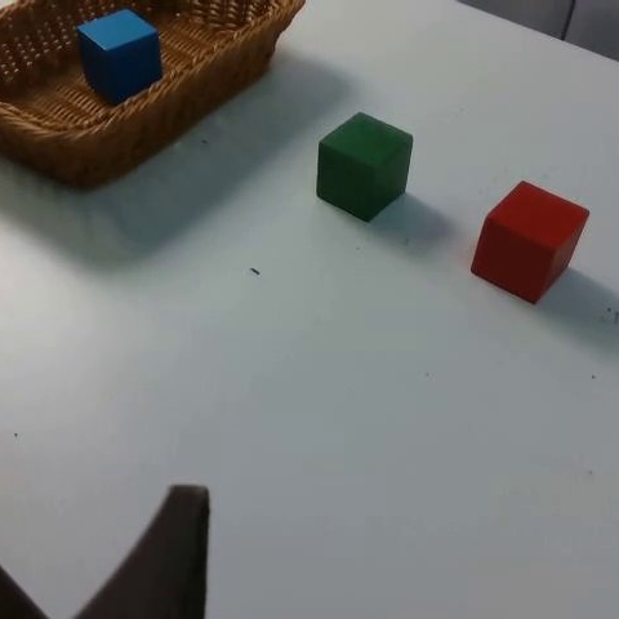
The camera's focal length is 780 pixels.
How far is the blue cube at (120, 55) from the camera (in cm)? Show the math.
Physical size: about 7.0 cm
Opposite edges: (84, 69), (159, 42)
Size in the image = sqrt((159 - 84)^2 + (69 - 42)^2) = 80 px
Depth = focal length * physical size / size in the image = 780 * 7.0 / 80 = 68.2 cm
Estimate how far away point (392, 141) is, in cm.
57.4
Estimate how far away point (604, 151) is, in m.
0.647
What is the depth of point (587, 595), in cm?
40.4
